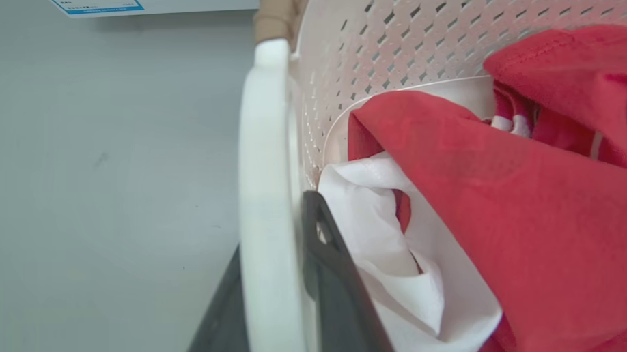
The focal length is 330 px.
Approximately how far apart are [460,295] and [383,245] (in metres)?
0.036

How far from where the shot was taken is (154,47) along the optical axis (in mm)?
296

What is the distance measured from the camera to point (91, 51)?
0.300 meters

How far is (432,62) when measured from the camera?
18.9cm

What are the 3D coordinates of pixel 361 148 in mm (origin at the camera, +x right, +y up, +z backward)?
(26, 15, -181)

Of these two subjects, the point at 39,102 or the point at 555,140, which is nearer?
the point at 555,140

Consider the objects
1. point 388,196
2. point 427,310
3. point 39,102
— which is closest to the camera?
point 427,310

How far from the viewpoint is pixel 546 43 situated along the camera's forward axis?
173 mm

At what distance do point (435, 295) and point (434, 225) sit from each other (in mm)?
31

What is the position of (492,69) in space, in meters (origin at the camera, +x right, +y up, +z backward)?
(0.098, 0.059, -0.190)

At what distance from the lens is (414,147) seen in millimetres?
148

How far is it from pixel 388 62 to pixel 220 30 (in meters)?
0.178

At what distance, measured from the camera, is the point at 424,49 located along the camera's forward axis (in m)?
0.180

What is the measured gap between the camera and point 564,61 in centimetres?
16.8

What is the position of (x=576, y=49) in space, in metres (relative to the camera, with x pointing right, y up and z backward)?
(0.127, 0.061, -0.168)

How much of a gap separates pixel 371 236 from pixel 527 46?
127 millimetres

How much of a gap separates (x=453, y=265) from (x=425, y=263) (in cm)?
1.2

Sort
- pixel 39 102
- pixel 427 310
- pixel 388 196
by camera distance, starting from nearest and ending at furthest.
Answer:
pixel 427 310 < pixel 388 196 < pixel 39 102

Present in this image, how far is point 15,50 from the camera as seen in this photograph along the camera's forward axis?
0.982 ft

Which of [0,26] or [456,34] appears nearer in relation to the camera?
[456,34]

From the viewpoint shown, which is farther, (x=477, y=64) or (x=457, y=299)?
(x=477, y=64)

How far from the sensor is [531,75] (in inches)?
6.80

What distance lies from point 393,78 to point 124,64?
0.789ft
